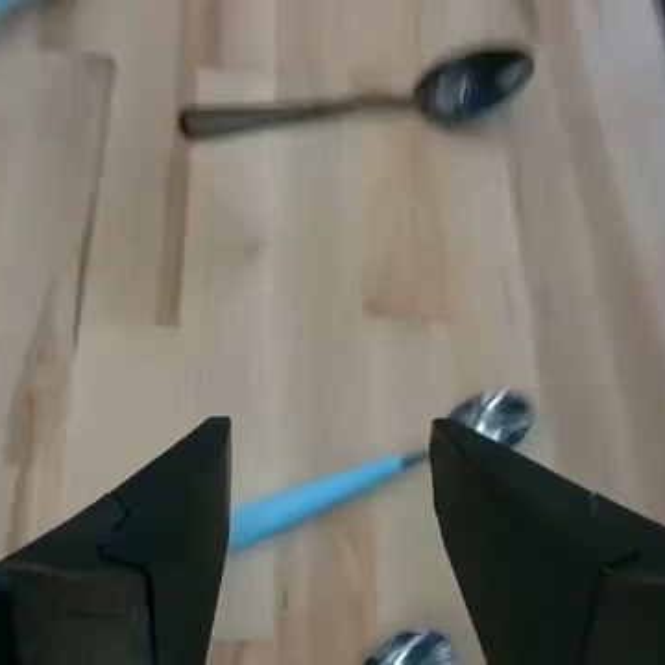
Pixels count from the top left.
to point at the light blue handle near [279, 510] how must the gripper move in left right and up down
Answer in cm. Answer in JSON. Count left and down as positive. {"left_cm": 1, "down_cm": 9}
Operator question: how far should I jog the arm left/right and up/down to center on the spoon near [471, 82]? Answer in cm. Answer in JSON. Positive means left and down. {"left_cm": -10, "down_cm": -8}
Is the light blue handle near [279, 510] still farther away than 8 centimetres along the line the tool tip is pointing? Answer in JSON. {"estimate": true}
Along the tool's pointing axis, how far past the tip is the spoon near [471, 82]? Answer in cm. Answer in JSON. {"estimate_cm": 26}
